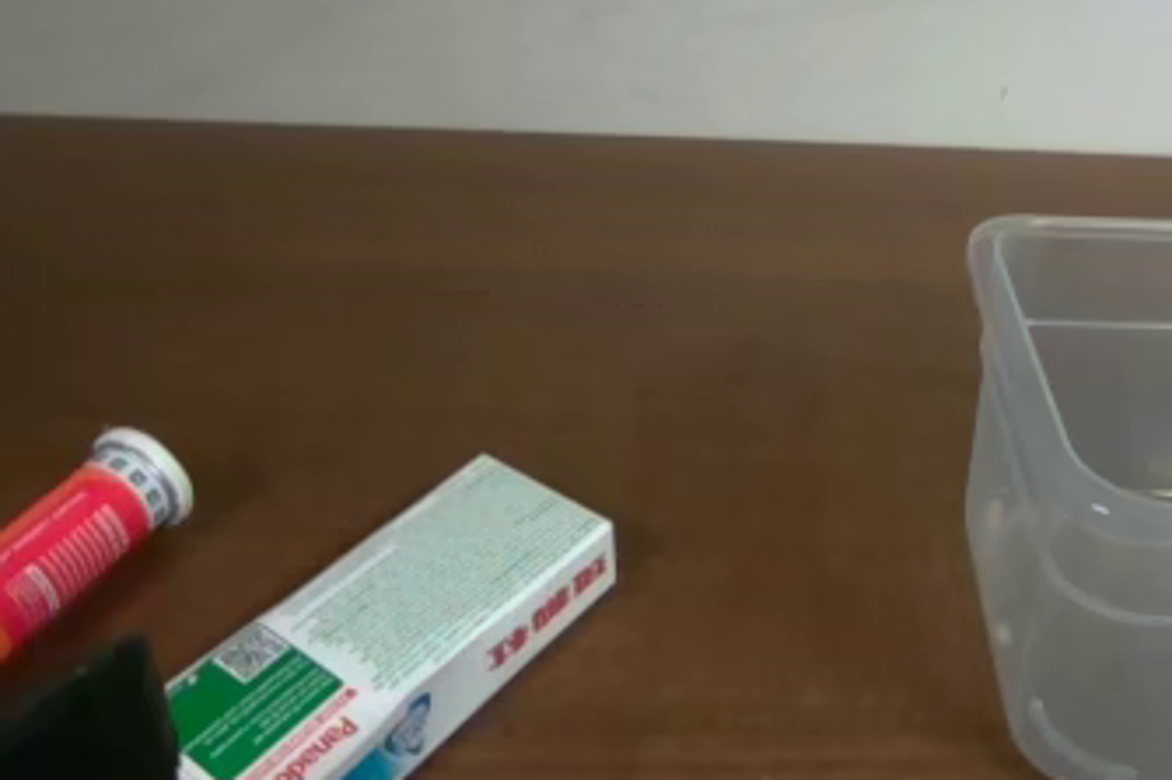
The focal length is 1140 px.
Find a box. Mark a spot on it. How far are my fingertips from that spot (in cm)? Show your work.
Where the fingertips would meet: at (721, 691), depth ≈ 9.5 cm
Box: at (320, 704), depth ≈ 26.6 cm
Ahead = object depth − fingertip depth = 26.6 − 9.5 = 17.1 cm
Right of the fingertips ≈ -9.6 cm
Down from the fingertips ≈ 6.4 cm
Distance = √(ahead² + right² + down²) = √(17.1² + (-9.6)² + 6.4²) = 20.6 cm
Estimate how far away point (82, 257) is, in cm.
50.4
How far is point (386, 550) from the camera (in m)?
0.310
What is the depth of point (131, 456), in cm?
33.4
